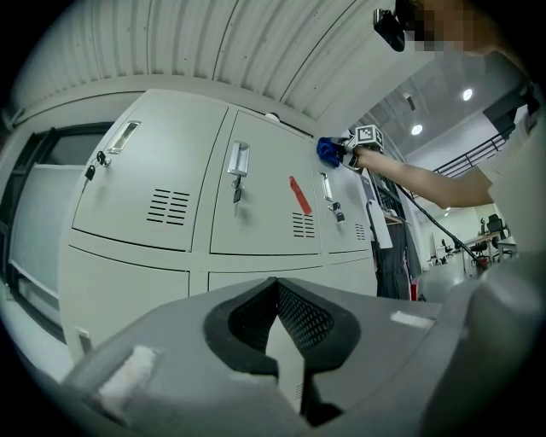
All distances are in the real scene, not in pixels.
How far would I have to move to get from point [201, 284] to point [325, 224] in a straight line?
0.326 m
Locate a blue cloth with one point.
[328, 152]
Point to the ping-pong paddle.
No ping-pong paddle in view
How much further from the camera does point [382, 277] appear to be than point [282, 223]?
0.501 m
